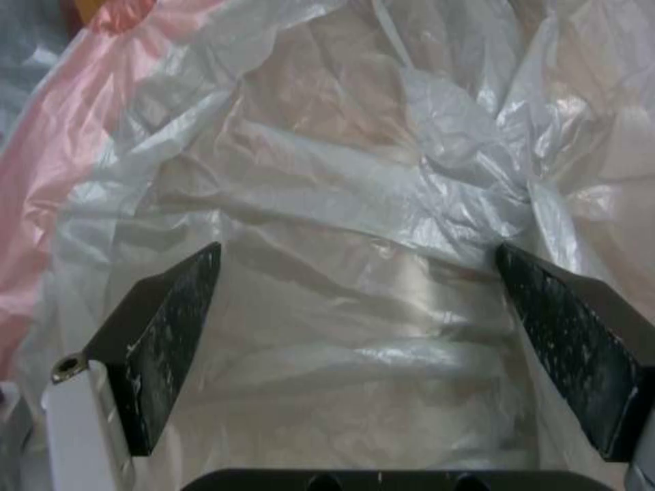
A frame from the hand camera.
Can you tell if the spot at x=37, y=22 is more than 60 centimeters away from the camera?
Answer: No
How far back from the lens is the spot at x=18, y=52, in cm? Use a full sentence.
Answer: The depth of the spot at x=18, y=52 is 26.0 centimeters.
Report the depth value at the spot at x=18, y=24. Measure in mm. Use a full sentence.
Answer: Looking through the camera, the spot at x=18, y=24 is about 255 millimeters away.
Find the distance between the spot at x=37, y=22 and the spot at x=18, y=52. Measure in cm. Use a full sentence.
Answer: A string stretched from the spot at x=37, y=22 to the spot at x=18, y=52 would measure 2.3 centimeters.
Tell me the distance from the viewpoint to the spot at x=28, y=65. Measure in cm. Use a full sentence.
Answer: The distance from the camera to the spot at x=28, y=65 is 26.4 centimeters.
